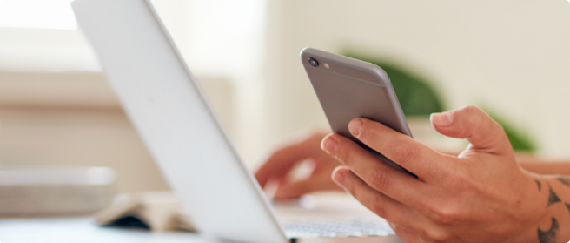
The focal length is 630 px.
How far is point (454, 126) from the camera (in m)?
0.512
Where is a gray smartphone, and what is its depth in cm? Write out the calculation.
Position in the image: (354, 94)
Edges: (303, 49), (414, 175)
Size in the image = √((414 - 303)² + (175 - 49)²) = 168 px
Actual size ≈ 13.2 cm
Distance from the camera = focal length × actual size / size in the image = 630 × 13.2 / 168 = 49.5 cm
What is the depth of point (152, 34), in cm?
49.7
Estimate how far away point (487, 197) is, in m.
0.515
